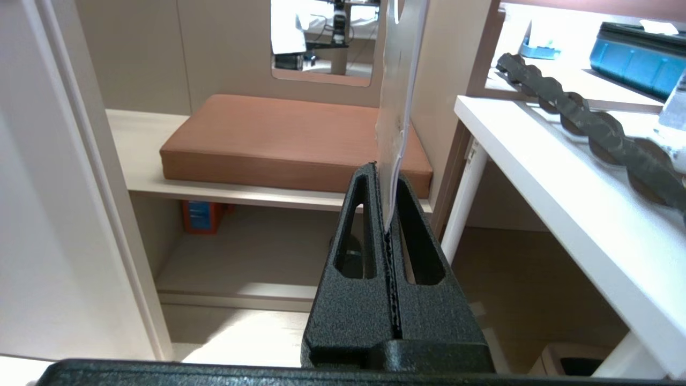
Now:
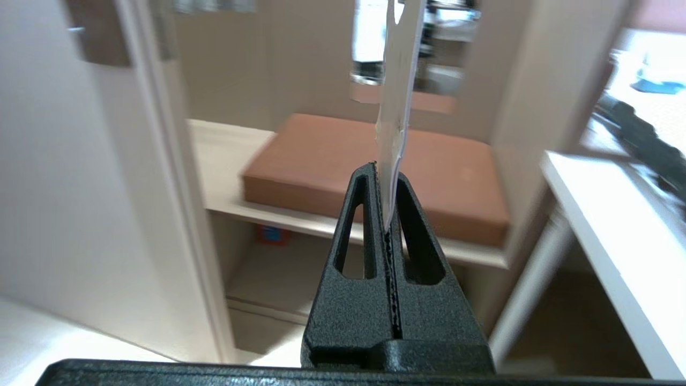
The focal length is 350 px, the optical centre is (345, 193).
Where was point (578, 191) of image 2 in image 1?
[486, 120]
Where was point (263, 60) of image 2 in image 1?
[176, 39]
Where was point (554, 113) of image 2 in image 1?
[460, 64]
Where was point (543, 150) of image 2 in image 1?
[455, 96]
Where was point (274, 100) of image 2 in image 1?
[192, 82]
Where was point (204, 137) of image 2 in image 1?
[115, 124]
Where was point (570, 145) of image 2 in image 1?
[476, 89]
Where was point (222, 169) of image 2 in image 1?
[139, 152]
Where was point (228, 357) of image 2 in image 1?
[163, 352]
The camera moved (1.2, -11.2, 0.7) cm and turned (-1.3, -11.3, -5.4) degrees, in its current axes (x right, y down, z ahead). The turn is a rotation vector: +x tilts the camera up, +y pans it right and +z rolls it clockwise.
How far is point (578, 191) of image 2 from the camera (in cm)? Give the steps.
In image 1: (486, 120)
Lens distortion: small
Corrected for the turn = (486, 120) rotated by (1.3, 11.3, 5.4) degrees = (583, 122)
Disparity in y = 122 − 191 = -69 px
Pixels from centre = 122 − 193 = -71 px
Depth = (focal length × move down − pixels from centre × move ahead) / disparity = (350 × (-11.2) − (-71) × 0.7) / (-69) = (-3920 − (-49.7)) / (-69) = -3870.3 / (-69) = 56.1 cm
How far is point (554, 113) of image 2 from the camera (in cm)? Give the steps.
In image 1: (460, 64)
Lens distortion: small
Corrected for the turn = (460, 64) rotated by (1.3, 11.3, 5.4) degrees = (558, 58)
Disparity in y = 58 − 113 = -55 px
Pixels from centre = 58 − 193 = -135 px
Depth = (focal length × move down − pixels from centre × move ahead) / disparity = (350 × (-11.2) − (-135) × 0.7) / (-55) = (-3920 − (-94.5)) / (-55) = -3825.5 / (-55) = 69.6 cm
